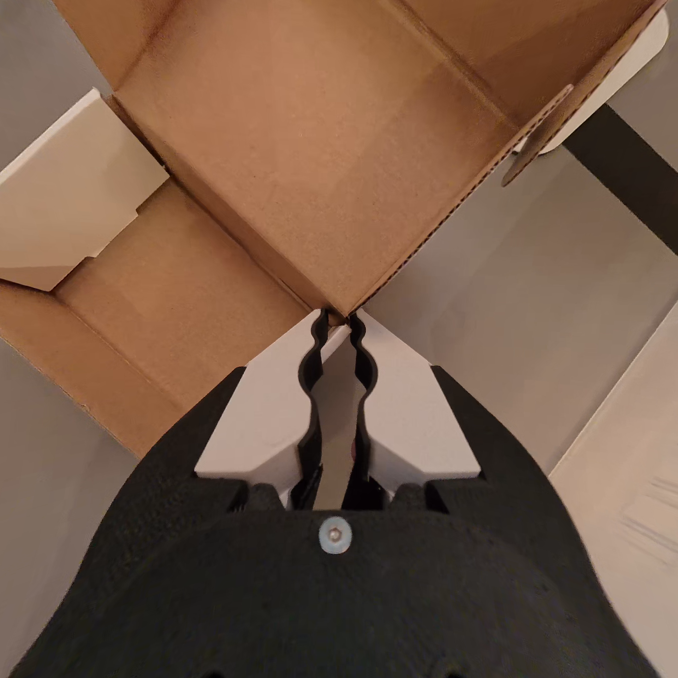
Can you tell if the spot at pixel 501,442 is closer to the camera than the spot at pixel 652,329?
yes
From the camera, how far is the spot at pixel 652,573? Use cm.
11.3cm
the depth at the spot at pixel 156,361? Use cm.
17.2cm
